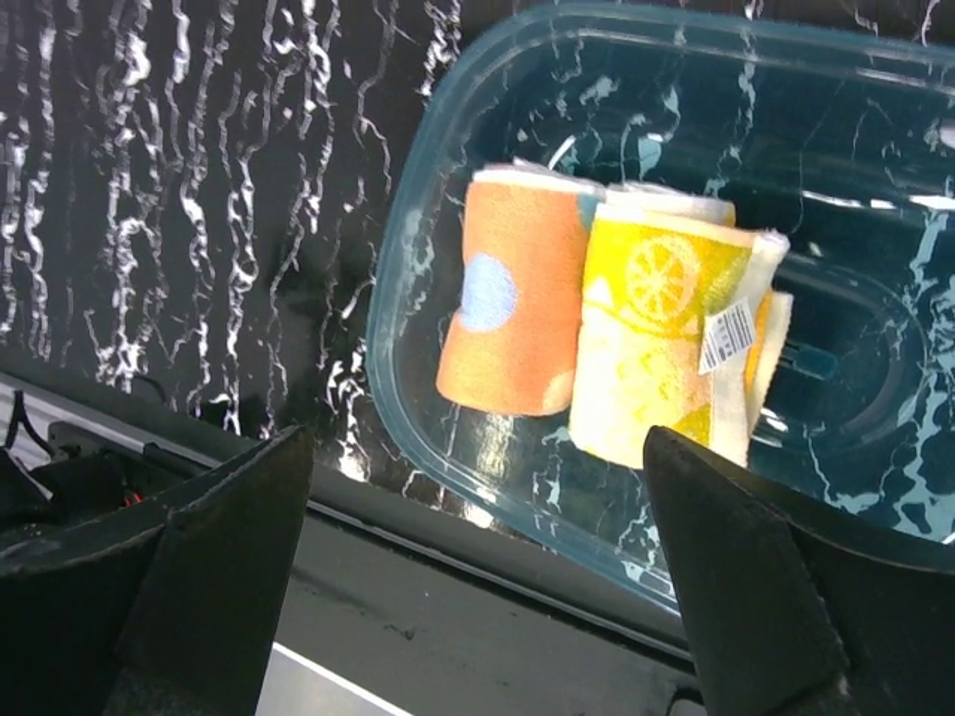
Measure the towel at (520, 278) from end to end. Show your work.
True size: about 13.1 cm
Edge pixels: (499, 412), (539, 167)
Size in pixels = sqrt((539 - 499)^2 + (412 - 167)^2) = 248 px
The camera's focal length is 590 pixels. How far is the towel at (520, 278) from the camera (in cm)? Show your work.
Depth = focal length * true size / size in pixels = 590 * 13.1 / 248 = 31.2 cm
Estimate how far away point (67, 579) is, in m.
0.06
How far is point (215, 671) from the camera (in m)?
0.10
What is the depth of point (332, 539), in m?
0.45
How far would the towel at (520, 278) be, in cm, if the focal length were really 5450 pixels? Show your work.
Depth = focal length * true size / size in pixels = 5450 * 13.1 / 248 = 287.9 cm
